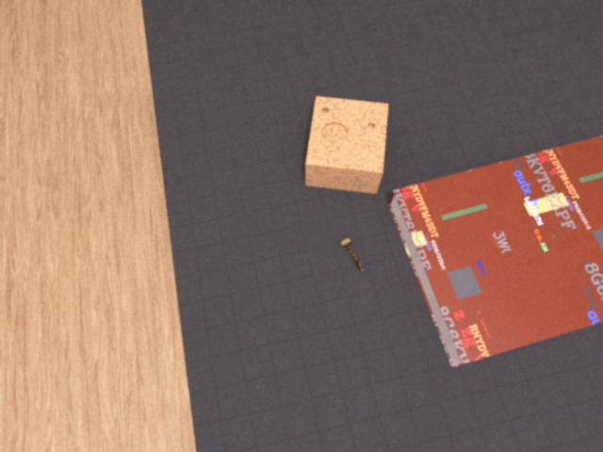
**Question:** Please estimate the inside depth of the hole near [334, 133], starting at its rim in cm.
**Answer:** about 0.4 centimeters

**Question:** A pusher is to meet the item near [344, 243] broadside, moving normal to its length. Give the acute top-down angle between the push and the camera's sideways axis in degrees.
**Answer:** about 25°

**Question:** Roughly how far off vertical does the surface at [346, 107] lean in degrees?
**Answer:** about 90°

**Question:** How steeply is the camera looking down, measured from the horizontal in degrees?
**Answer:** about 68°

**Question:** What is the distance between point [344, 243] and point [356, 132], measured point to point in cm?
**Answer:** about 10.0 centimeters

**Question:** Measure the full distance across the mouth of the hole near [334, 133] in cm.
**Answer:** about 2.4 centimeters

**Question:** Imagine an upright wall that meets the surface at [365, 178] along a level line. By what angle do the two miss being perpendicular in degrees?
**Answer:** about 90°

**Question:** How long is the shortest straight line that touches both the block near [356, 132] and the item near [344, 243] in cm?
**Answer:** about 5.0 centimeters

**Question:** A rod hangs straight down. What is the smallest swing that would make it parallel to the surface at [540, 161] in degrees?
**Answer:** about 90°

